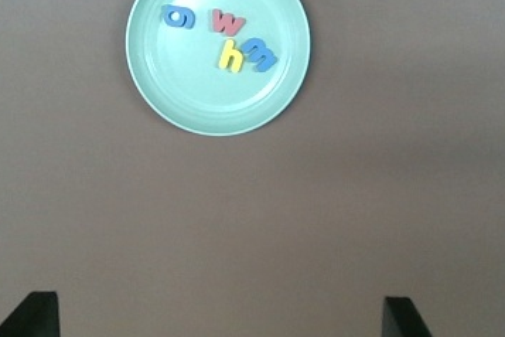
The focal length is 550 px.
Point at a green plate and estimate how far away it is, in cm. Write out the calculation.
Position in the image: (194, 94)
Endpoints: (125, 43), (310, 43)
Size in pixels = 310 - 125 = 185 px
Actual size: about 20.0 cm
Distance from the camera = focal length * actual size / size in pixels = 550 * 20.0 / 185 = 59.5 cm
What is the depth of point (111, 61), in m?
0.618
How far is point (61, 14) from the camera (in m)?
0.607
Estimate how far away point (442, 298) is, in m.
0.688
